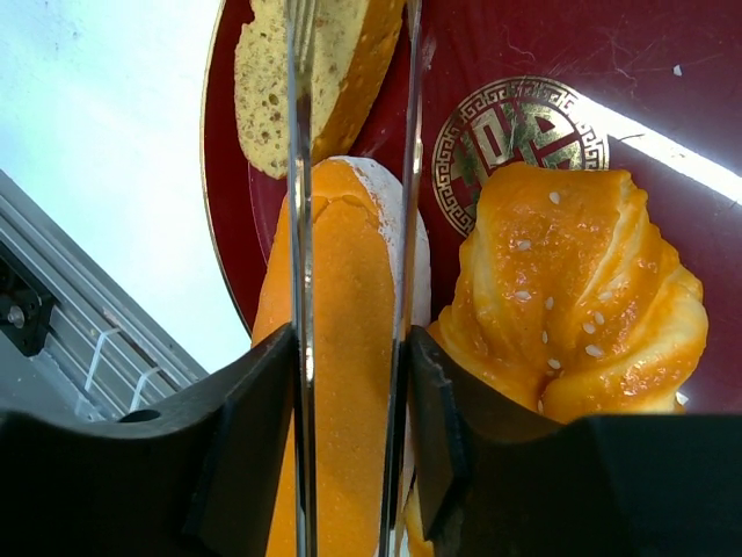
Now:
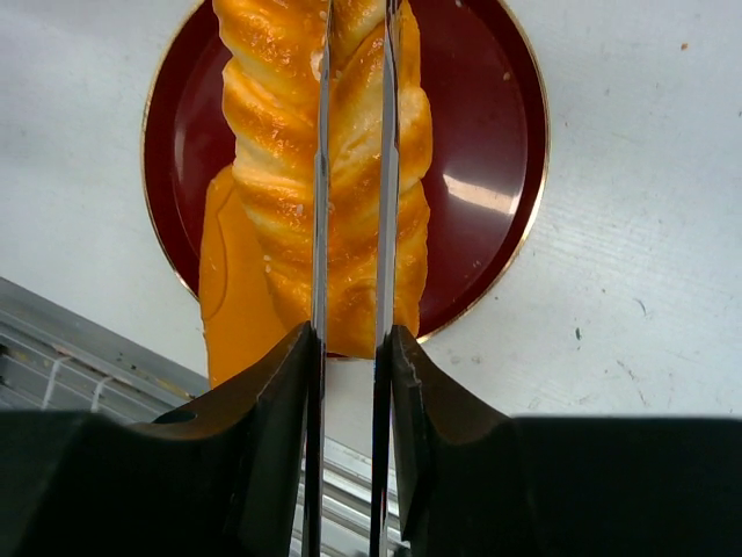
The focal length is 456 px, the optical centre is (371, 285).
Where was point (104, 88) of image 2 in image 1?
out of view
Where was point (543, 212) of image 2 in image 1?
out of view
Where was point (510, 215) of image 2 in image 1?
out of view
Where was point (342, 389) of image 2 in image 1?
hidden
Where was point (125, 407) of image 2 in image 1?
hidden
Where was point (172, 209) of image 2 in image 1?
[240, 188]
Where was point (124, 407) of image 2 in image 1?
hidden
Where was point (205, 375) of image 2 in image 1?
hidden
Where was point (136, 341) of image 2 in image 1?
[183, 344]
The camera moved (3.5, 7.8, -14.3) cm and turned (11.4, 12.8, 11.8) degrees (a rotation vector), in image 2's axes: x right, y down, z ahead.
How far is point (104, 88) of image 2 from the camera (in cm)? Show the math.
Match in image 1: out of view, so can't triangulate
Depth by eye ≈ 38.7 cm
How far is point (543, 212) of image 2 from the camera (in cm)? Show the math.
Match in image 1: out of view, so can't triangulate
Depth by eye ≈ 32.0 cm
